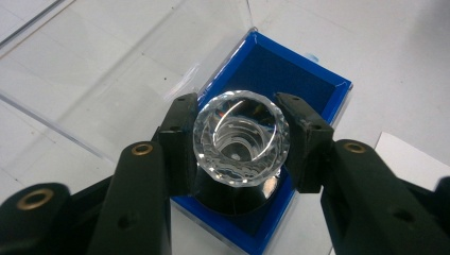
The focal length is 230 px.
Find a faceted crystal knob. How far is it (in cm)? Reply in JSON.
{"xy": [241, 128], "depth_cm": 10.0}
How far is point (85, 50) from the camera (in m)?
0.182
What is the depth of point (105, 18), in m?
0.195
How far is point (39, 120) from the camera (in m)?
0.159
